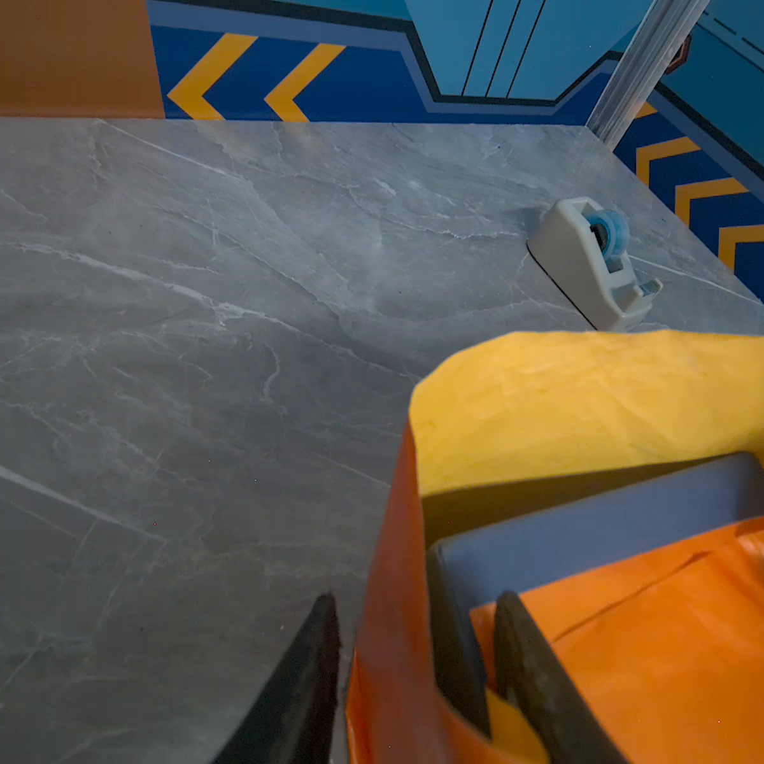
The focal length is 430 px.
* **the tape dispenser near [593, 265] size along longest axis:** 118 mm.
* **depth of the paper near [715, 661]:** 106 mm.
* **depth of the gift box near [602, 523]:** 116 mm.
* **distance the paper near [715, 661] to the gift box near [602, 523]:** 39 mm.
